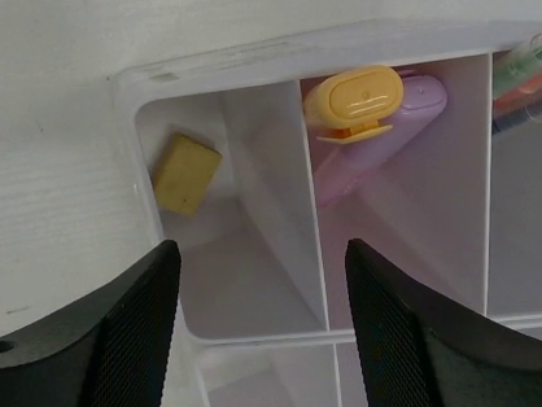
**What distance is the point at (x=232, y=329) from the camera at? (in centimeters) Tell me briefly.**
Looks like 19.3 cm.

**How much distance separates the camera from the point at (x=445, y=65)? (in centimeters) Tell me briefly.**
15.5 cm or so.

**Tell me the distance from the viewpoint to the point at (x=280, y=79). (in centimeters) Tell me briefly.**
Approximately 14.7 cm.

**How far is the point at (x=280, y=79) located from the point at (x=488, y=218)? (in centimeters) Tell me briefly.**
My estimate is 8.0 cm.

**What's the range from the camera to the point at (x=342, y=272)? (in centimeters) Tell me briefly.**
It's roughly 21.7 cm from the lens.

